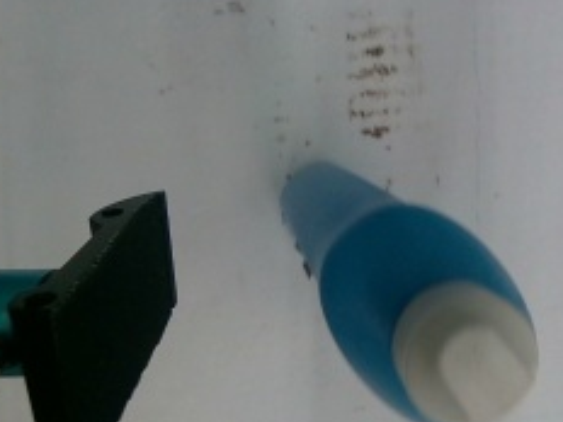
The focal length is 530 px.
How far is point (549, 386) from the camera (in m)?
0.34
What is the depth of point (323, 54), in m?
0.29
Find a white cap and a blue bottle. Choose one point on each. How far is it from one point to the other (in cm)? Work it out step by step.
White cap: pixel (464, 335), depth ≈ 11.3 cm
Blue bottle: pixel (423, 309), depth ≈ 12.4 cm
Difference in the image plane ≈ 0.7 cm
Depth difference = 12.4 − 11.3 = 1.1 cm
Total distance = √(difference in the image plane² + depth difference²) = √(0.7² + 1.1²) = 1.3 cm
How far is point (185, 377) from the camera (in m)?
0.30
